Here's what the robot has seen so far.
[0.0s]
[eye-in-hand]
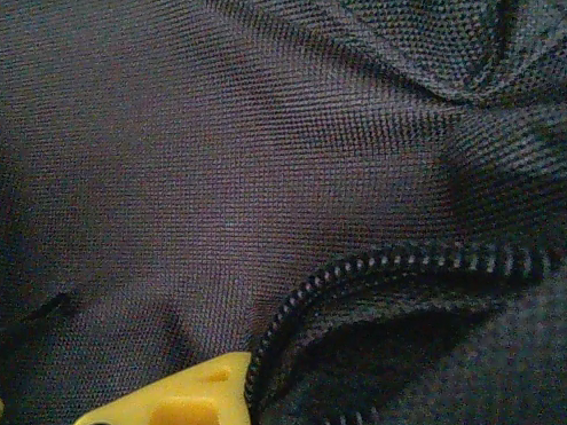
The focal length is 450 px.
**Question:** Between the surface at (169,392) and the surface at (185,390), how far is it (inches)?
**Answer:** Looks like 0.1 in.

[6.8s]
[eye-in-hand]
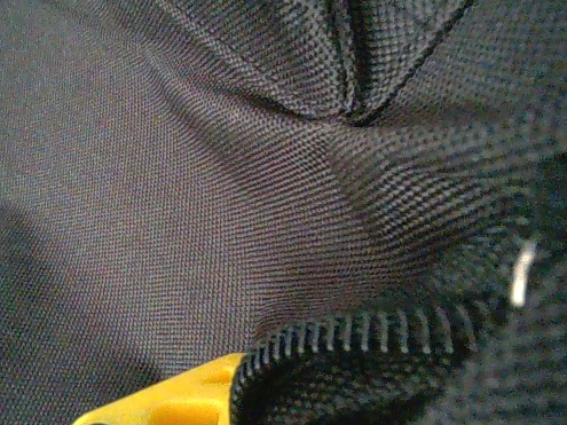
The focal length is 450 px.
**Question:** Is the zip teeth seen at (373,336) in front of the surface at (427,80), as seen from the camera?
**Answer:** Yes

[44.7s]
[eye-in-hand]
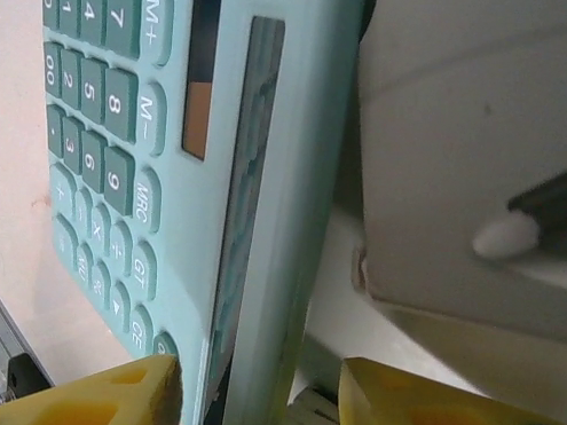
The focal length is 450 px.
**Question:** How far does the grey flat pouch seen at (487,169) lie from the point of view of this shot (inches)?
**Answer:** 2.7 in or so.

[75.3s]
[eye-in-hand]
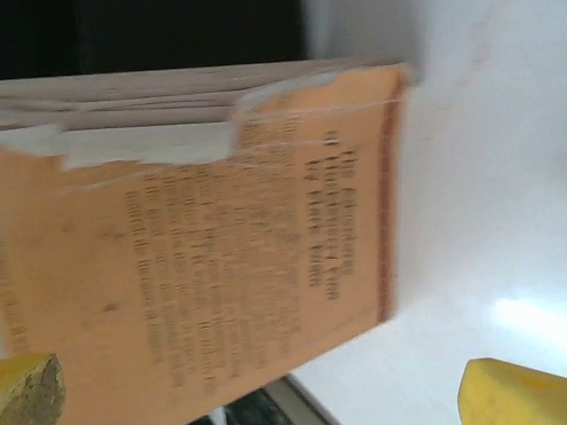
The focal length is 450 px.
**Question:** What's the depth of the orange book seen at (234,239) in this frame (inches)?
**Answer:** It's roughly 5.4 in from the lens.

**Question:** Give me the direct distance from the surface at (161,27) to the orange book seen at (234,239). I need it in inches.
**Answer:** That's roughly 3.2 in.

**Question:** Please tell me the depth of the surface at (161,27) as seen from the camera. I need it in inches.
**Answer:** The depth is 6.1 in.

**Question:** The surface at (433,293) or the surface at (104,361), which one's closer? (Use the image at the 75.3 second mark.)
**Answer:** Pretty sure it's the surface at (104,361).

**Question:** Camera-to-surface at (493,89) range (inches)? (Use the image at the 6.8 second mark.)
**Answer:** 3.3 in, roughly.

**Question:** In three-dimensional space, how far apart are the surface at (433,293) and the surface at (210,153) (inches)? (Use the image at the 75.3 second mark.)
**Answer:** Best guess: 3.9 in.

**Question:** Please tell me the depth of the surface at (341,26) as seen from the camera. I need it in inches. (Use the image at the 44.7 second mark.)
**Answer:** I'd say 2.6 in.

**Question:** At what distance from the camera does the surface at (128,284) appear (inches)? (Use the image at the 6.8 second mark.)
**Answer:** I'd say 5.3 in.

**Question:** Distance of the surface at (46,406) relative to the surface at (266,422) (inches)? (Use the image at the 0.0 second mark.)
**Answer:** approx 2.8 in

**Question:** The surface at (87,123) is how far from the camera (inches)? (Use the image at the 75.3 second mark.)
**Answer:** Close to 3.9 in.

